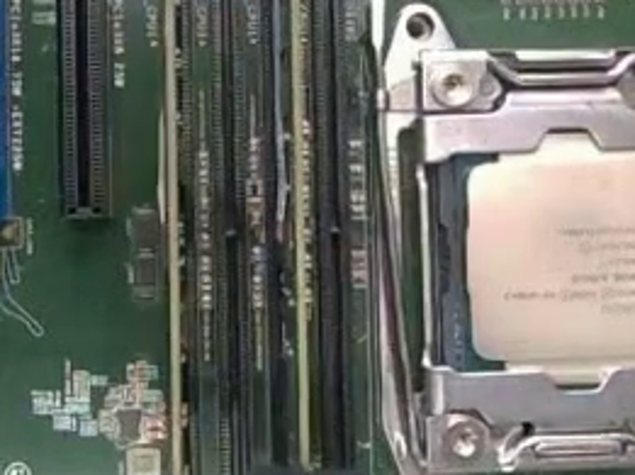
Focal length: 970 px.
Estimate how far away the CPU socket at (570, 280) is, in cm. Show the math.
True size ≈ 8.3 cm
Edges: (564, 52), (576, 468)
Apparent size = √((576 − 564)² + (468 − 52)²) = 416 px
Depth = focal length × true size ÷ apparent size = 970 × 8.3 ÷ 416 = 19.4 cm
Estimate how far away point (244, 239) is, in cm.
19.3
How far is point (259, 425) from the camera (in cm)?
19.1
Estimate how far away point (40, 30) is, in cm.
19.5
